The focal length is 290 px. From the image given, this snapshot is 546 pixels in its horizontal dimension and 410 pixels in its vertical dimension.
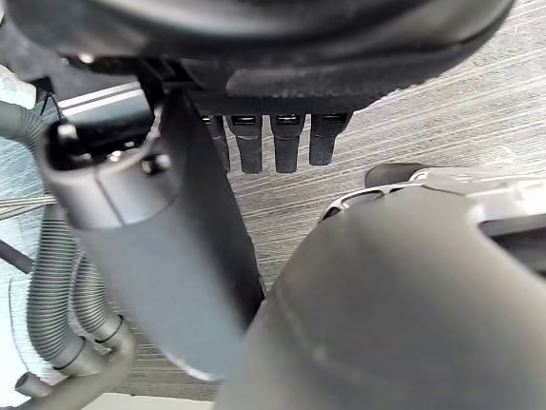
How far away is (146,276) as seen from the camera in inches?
2.39

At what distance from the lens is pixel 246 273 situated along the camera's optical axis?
0.078 m

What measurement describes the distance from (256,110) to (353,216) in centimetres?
6.1

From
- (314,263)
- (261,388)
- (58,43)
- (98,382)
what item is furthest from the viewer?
(98,382)

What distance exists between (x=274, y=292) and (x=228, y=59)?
2.94 inches

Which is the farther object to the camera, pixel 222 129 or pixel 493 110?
pixel 493 110

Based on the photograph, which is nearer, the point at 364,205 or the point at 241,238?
the point at 241,238

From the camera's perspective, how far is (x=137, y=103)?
54 mm

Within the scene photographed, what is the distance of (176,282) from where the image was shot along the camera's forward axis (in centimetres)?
6.3

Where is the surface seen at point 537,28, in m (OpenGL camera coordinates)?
(0.461, 0.308, -0.484)

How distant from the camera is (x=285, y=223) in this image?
0.671 meters

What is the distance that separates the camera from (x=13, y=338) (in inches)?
41.83

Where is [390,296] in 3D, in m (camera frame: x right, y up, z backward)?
(0.034, -0.027, -0.083)

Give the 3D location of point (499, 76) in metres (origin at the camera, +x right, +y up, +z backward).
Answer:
(0.407, 0.230, -0.509)

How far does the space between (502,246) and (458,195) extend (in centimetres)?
4.2

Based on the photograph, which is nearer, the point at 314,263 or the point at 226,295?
the point at 226,295

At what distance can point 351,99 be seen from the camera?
83 millimetres

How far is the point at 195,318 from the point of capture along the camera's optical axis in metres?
0.070

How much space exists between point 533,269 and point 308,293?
67 mm

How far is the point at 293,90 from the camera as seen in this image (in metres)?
0.060

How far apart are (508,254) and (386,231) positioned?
0.119 ft

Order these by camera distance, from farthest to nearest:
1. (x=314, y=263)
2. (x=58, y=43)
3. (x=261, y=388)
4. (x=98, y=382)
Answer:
(x=98, y=382)
(x=314, y=263)
(x=261, y=388)
(x=58, y=43)

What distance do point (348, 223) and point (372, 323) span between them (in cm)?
4.7
